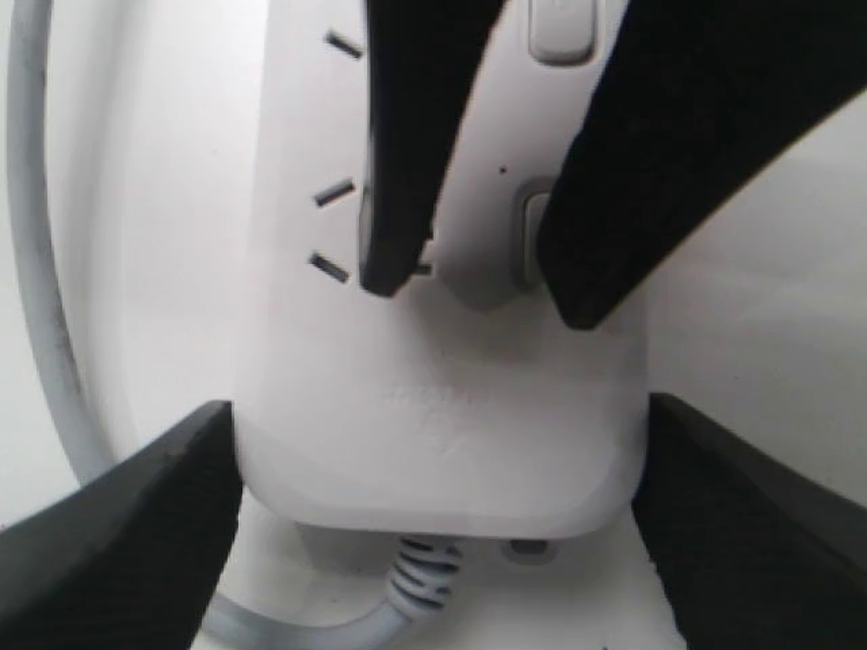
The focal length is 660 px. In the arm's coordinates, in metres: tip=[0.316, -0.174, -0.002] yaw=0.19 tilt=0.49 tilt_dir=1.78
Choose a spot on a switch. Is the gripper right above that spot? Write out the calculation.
Switch: at (561, 23)
Spot straight below the gripper: (440, 472)
Offset right in the image ≈ 0.021 m
Offset up in the image ≈ 0.079 m
Image right, in the arm's axes = (cos(yaw), sin(yaw)) = (cos(0.19), sin(0.19)) = (0.982, 0.189)
Image up, in the arm's axes = (-sin(yaw), cos(yaw)) = (-0.189, 0.982)
Move = offset right × image right + offset up × image up = 0.021 × (0.982, 0.189) + 0.079 × (-0.189, 0.982) = (0.006, 0.082) m
Goal = tip + move = (0.316, -0.174) + (0.006, 0.082) = (0.322, -0.092) m
Length of the move = √(0.006² + 0.082²) = 0.082 m
Lined up (within 0.02 m)? 0.082 ≥ 0.02, so no
